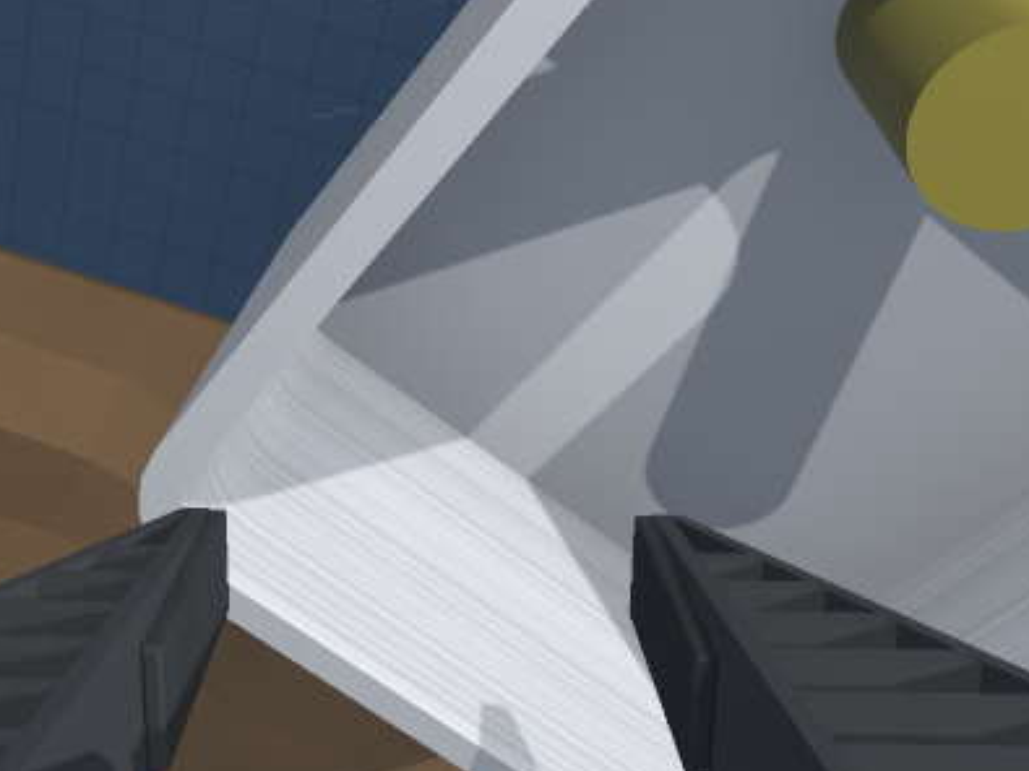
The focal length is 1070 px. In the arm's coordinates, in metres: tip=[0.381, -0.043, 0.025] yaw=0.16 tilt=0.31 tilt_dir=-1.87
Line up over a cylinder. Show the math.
Cylinder: at (988, 89)
Where the gripper would land: (505, 204)
Offset right in the picture ≈ 0.069 m
Offset up in the picture ≈ 0.045 m
Picture right, in the arm's axes = (cos(yaw), sin(yaw)) = (cos(0.16), sin(0.16)) = (0.987, 0.159)
Picture up, in the arm's axes = (-sin(yaw), cos(yaw)) = (-0.159, 0.987)
Move = offset right × picture right + offset up × picture up = 0.069 × (0.987, 0.159) + 0.045 × (-0.159, 0.987) = (0.061, 0.055) m
Target = tip + move = (0.381, -0.043) + (0.061, 0.055) = (0.442, 0.012) m
Length of the move = √(0.061² + 0.055²) = 0.082 m
Lined up already (within 0.02 m)? 0.082 ≥ 0.02, so no
